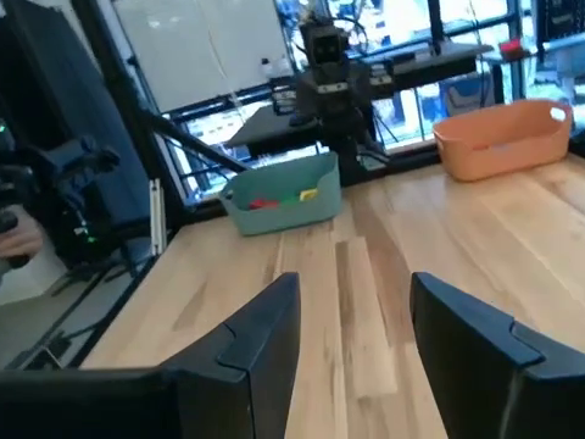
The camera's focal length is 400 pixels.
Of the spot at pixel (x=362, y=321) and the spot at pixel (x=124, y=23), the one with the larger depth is the spot at pixel (x=124, y=23).
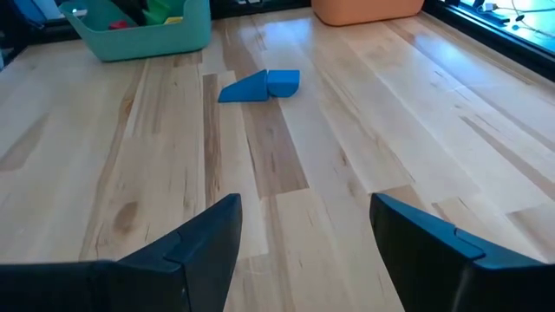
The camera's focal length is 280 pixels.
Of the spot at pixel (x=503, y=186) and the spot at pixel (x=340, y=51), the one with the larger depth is the spot at pixel (x=340, y=51).
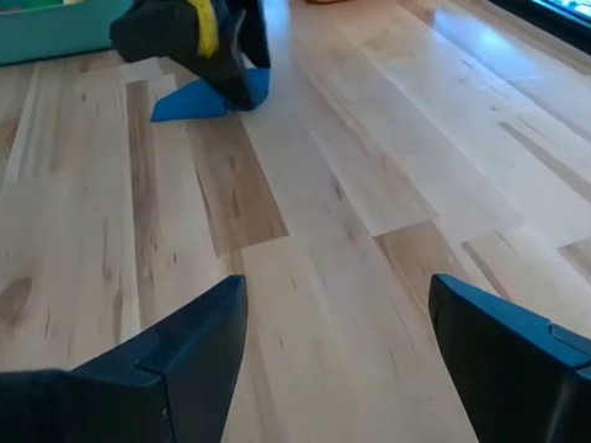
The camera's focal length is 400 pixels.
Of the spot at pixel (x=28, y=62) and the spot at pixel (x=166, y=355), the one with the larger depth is the spot at pixel (x=28, y=62).
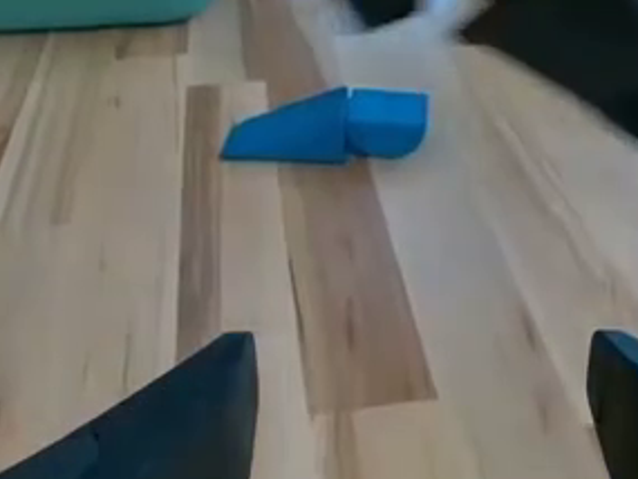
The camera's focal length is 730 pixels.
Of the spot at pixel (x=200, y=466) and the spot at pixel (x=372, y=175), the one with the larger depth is the spot at pixel (x=372, y=175).
